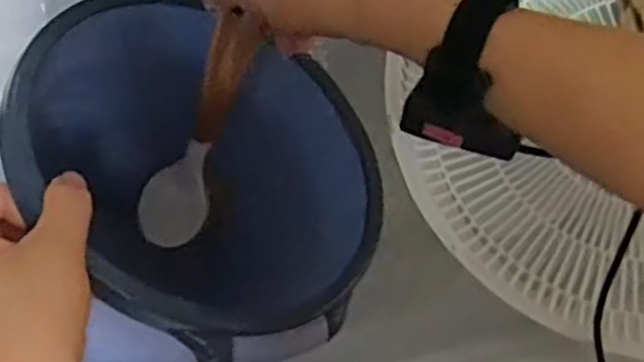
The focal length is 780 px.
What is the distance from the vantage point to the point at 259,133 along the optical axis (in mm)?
579

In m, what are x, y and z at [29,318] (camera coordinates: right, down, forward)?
(-0.124, 0.057, 0.339)

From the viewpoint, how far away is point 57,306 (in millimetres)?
347

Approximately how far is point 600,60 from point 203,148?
31.9 centimetres

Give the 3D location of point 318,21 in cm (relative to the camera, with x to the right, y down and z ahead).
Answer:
(-0.2, -8.8, 42.3)

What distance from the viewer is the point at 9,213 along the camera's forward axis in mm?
402

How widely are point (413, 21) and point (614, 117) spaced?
11.1cm

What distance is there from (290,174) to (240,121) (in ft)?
0.181

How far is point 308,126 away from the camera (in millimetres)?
556

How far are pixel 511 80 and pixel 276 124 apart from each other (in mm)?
226

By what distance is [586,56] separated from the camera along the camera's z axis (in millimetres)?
354

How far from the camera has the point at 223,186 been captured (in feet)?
1.986

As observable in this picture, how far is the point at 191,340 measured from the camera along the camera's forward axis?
423mm

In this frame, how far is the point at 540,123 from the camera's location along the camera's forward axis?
0.386 meters

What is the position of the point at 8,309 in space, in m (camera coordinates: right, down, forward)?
(-0.134, 0.054, 0.341)

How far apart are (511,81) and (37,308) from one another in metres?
0.243

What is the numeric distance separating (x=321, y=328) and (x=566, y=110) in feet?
0.618

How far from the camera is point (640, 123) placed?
13.68 inches
